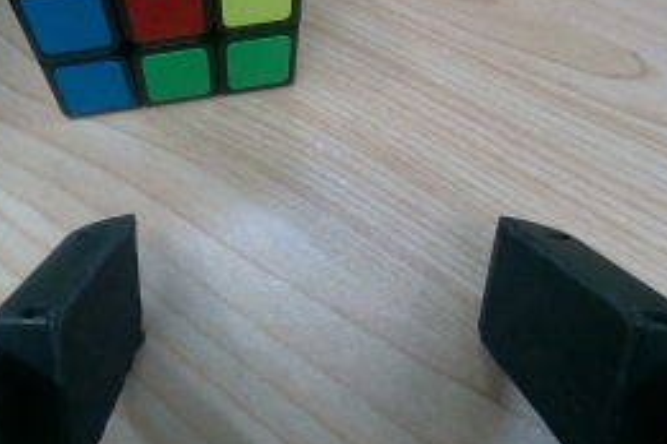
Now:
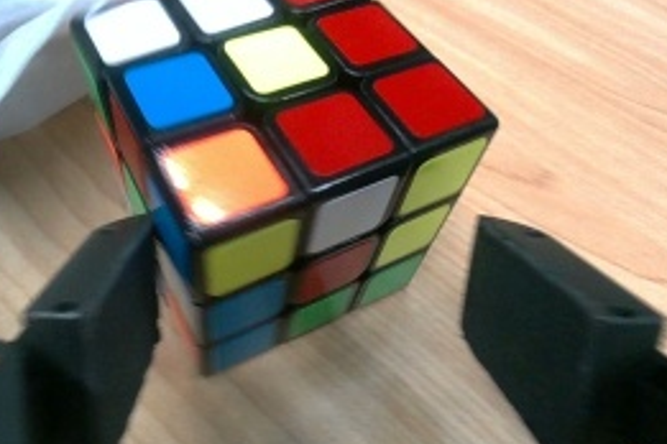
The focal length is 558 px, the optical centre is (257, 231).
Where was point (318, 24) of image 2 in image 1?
out of view
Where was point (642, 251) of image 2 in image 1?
[597, 51]
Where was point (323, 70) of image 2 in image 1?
out of view
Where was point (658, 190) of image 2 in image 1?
out of view
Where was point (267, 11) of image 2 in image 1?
out of view
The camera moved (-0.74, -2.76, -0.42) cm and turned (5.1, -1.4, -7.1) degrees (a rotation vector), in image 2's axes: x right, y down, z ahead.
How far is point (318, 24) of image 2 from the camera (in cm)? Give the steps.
In image 1: out of view, so can't triangulate
Estimated depth ≈ 9.2 cm
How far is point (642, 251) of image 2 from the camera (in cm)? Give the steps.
In image 1: (597, 51)
Lens distortion: small
With the camera's turn undone = (597, 51) rotated by (-5.1, 1.4, 7.1) degrees = (625, 145)
Disparity in y = 145 − 251 = -106 px
Pixels from centre = 145 − 231 = -86 px
Depth = (focal length × move down − pixels from centre × move ahead) / disparity = (558 × (-2.76) − (-86) × (-0.42)) / (-106) = (-1540.08 − 36.12) / (-106) = -1576.2 / (-106) = 14.9 cm
